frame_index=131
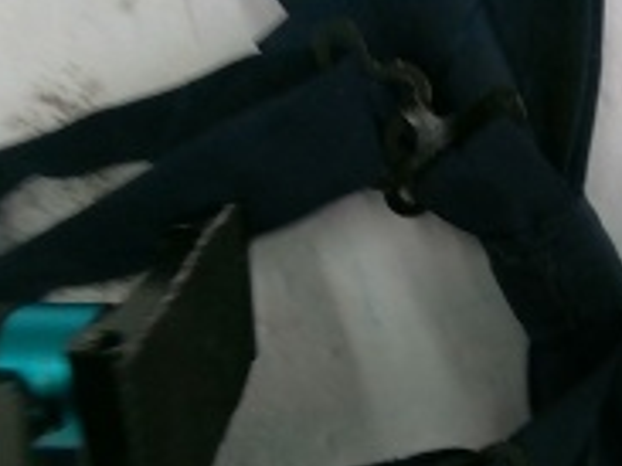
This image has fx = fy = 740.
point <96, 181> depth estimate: 4.7 in
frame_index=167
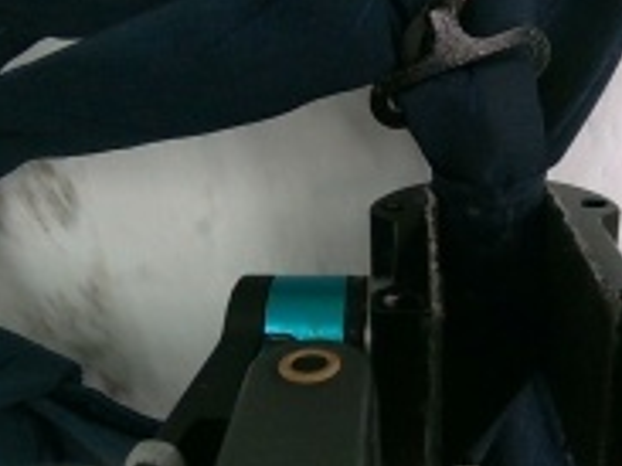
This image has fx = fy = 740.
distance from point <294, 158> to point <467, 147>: 1.6 in
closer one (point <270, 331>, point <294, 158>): point <270, 331>
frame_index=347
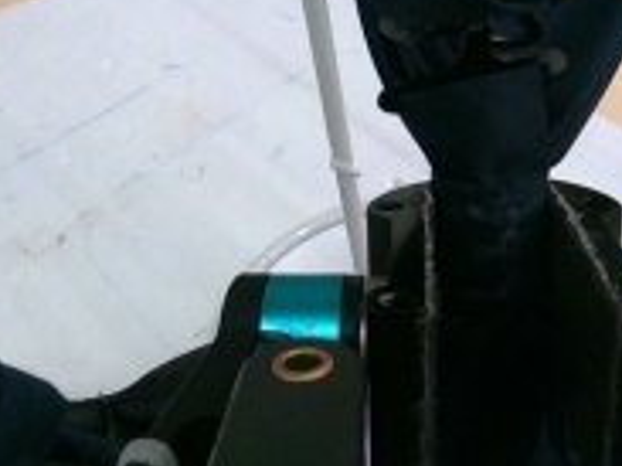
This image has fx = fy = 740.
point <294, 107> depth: 14.3 in
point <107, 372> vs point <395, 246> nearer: point <395, 246>
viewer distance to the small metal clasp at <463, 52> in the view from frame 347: 3.2 in
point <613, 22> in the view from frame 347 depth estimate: 3.4 in
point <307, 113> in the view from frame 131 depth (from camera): 3.4 in
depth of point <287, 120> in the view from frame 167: 4.7 in
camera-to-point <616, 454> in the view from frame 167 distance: 2.9 in
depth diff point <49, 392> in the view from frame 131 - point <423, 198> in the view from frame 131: -1.4 in
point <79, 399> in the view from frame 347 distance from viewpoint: 11.0 in
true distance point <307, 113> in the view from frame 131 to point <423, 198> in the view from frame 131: 1.0 in
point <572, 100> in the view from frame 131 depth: 4.0 in
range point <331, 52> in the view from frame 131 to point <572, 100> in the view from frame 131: 1.5 in
